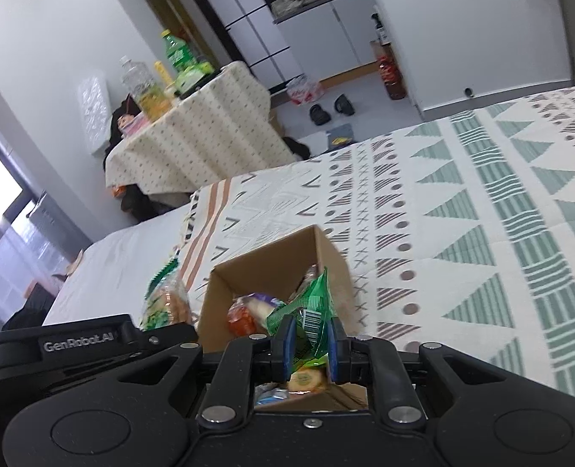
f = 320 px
[request] Compared with point (507, 59), is point (218, 29) farther from the camera?
a: Yes
b: No
[reply] a
[request] Point (445, 195) or point (434, 32), which one's closer?
a: point (434, 32)
b: point (445, 195)
[reply] b
[request] I'm trying to figure out if point (183, 117) or point (516, 439) is closer to the camera. Which?
a: point (183, 117)
b: point (516, 439)
[reply] b
[request] In this picture, how far from the camera is point (300, 97)?
a: 2.501 m
b: 4.153 m
[reply] a
[request] Not the pixel distance, the real one: how far is point (183, 117) from point (516, 439)?
a: 0.936 m
b: 0.605 m
c: 1.446 m
[reply] a
